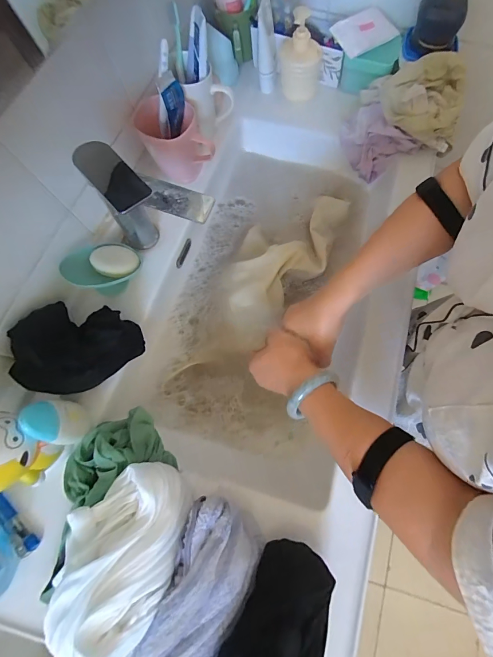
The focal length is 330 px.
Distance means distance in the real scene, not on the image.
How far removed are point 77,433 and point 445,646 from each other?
56.82 inches

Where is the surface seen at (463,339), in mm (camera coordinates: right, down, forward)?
(203, 7, 275)

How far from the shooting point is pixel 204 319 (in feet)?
1.92

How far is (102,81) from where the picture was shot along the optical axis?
437 mm

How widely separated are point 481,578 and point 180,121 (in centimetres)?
62.5

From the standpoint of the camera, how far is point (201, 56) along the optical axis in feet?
1.54

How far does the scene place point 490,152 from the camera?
0.832 feet

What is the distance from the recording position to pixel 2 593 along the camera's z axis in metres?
0.45

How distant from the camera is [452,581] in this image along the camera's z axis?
0.740 feet

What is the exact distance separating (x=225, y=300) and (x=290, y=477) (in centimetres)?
29.8

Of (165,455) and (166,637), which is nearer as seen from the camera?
(166,637)

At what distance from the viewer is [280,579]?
1.207 ft

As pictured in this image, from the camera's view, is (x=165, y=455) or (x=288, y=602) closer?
(x=288, y=602)

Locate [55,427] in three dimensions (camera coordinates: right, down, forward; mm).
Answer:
(-202, 102, 418)

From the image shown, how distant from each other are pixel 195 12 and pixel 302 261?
392 millimetres

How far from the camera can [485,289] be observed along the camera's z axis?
22.7 centimetres

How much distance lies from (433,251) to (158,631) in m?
0.46

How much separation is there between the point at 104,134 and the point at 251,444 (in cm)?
51.4

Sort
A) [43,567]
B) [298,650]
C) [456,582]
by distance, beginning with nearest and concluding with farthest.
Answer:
[456,582], [298,650], [43,567]

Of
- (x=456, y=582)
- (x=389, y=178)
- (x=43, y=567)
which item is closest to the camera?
(x=456, y=582)

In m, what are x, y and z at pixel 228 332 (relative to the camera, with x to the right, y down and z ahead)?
(-0.020, -0.002, 0.570)

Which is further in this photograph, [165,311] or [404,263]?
[165,311]

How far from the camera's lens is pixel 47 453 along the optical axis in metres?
0.45
